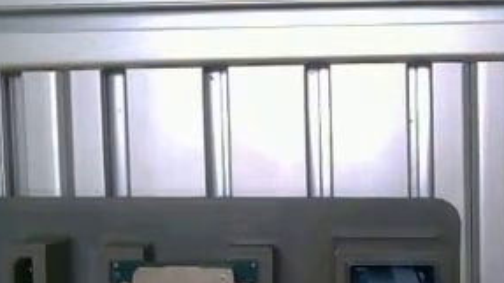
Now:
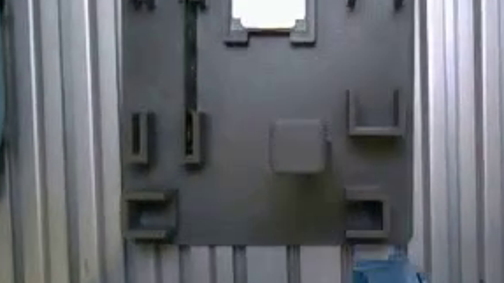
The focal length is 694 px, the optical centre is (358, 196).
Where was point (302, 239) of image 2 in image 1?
out of view
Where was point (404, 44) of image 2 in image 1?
out of view
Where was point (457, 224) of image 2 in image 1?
out of view
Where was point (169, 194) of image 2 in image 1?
out of view
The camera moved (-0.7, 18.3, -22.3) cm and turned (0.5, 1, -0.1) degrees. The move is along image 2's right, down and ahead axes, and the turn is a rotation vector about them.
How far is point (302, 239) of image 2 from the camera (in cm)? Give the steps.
Match in image 1: out of view, so can't triangulate
Depth by eye ≈ 50.0 cm
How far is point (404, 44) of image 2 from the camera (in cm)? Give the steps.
Match in image 1: out of view, so can't triangulate
Depth by eye ≈ 49.4 cm
